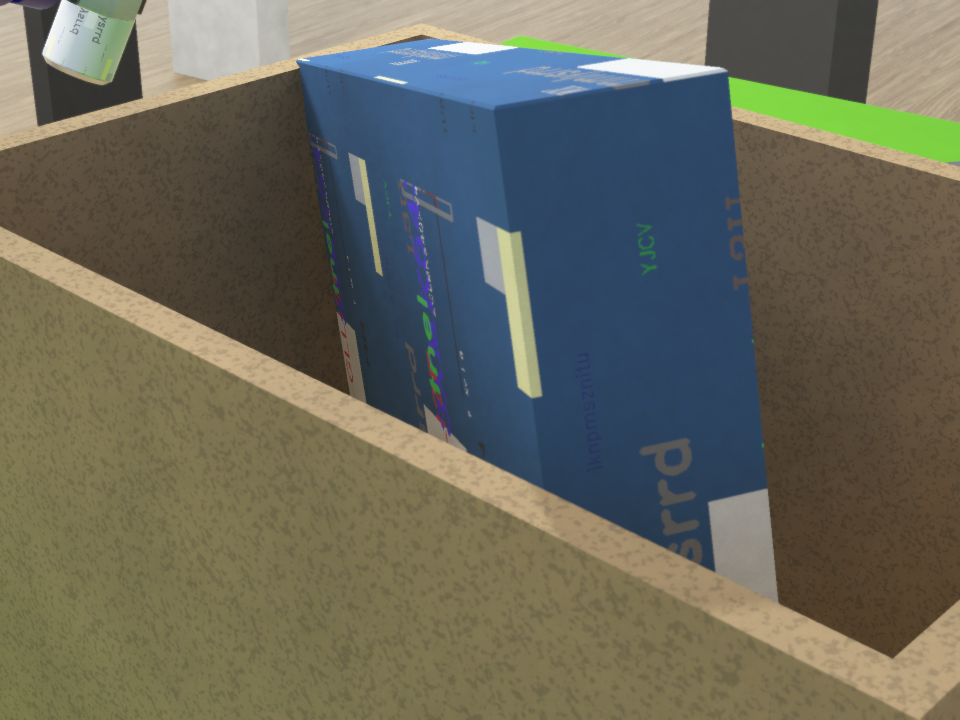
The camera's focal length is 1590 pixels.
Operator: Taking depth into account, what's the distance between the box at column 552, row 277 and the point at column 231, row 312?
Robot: Around 11.5 inches.
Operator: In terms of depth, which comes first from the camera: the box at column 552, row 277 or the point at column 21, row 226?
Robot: That's the box at column 552, row 277.
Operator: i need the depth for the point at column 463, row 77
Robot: 17.1 inches from the camera.
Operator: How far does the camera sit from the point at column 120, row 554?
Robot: The depth is 18.2 inches.
